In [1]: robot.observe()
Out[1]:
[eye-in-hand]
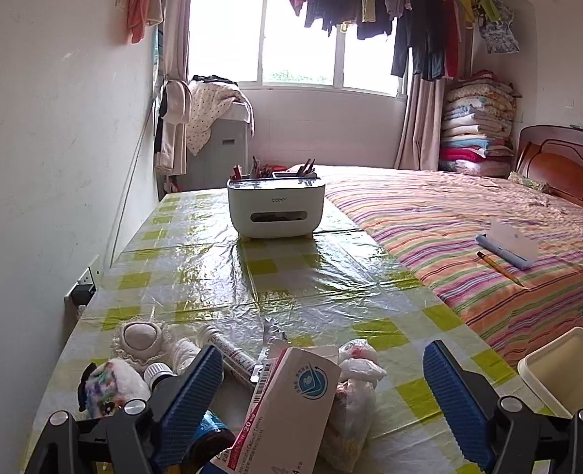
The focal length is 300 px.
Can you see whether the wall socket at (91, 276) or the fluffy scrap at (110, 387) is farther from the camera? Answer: The wall socket.
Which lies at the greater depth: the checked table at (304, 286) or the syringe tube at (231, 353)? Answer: The checked table.
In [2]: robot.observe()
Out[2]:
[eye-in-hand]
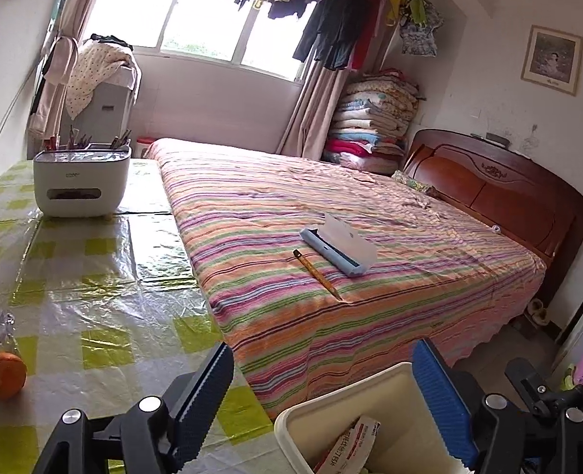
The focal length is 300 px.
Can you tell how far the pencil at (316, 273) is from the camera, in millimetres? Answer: 487 mm.
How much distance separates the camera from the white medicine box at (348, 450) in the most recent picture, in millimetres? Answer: 300 mm.
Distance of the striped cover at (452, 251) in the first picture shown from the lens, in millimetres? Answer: 573 mm.
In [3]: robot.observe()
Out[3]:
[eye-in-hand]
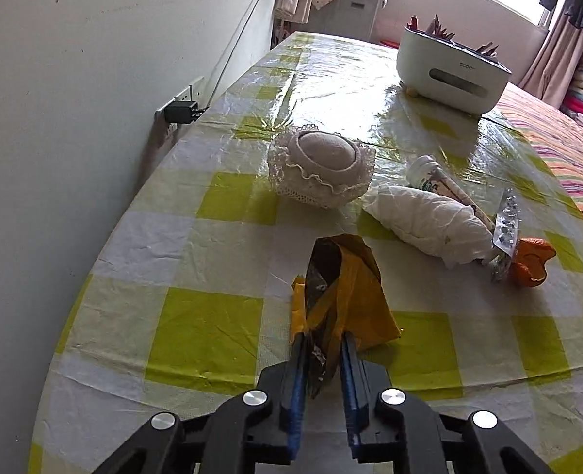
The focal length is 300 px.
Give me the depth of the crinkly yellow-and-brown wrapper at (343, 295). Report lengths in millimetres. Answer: 116 mm.
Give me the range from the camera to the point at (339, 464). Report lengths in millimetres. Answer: 105 mm.
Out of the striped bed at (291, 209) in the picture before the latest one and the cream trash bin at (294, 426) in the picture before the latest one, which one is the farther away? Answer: The striped bed.
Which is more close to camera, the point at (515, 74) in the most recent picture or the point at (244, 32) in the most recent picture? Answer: The point at (244, 32) in the most recent picture.
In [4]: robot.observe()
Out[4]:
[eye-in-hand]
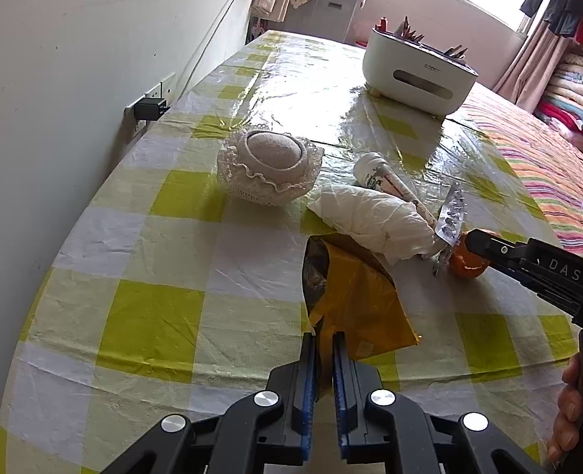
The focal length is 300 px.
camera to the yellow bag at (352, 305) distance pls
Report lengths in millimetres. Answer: 109 mm.
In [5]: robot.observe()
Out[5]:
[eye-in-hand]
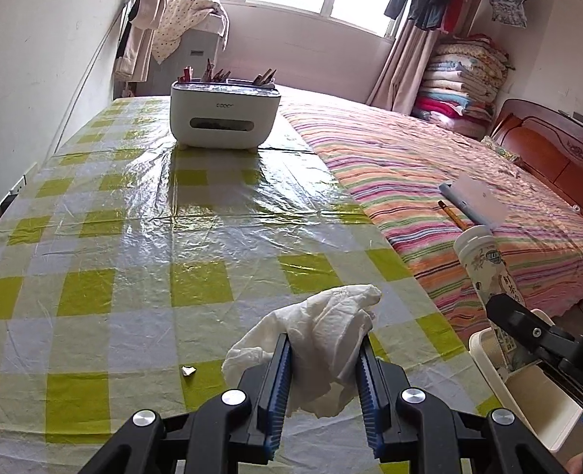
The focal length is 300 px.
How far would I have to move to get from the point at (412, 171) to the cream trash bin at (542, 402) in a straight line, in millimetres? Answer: 565 mm.
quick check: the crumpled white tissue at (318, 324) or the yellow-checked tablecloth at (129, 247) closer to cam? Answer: The crumpled white tissue.
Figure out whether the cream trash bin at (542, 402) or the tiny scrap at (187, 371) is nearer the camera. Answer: The tiny scrap.
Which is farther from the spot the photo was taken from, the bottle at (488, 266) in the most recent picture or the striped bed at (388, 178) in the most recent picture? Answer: The striped bed.
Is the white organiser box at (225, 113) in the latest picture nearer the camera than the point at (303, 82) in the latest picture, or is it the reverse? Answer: The white organiser box at (225, 113) in the latest picture.
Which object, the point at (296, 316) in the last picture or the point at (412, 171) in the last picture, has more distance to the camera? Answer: The point at (412, 171) in the last picture.
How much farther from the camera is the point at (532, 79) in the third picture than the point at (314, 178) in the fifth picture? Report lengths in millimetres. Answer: 1288 mm.
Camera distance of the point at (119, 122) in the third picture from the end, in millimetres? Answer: 442 mm.
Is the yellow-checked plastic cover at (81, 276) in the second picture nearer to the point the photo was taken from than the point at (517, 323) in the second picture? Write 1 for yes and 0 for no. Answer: 1
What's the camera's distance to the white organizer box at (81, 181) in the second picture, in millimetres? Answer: 425 mm.
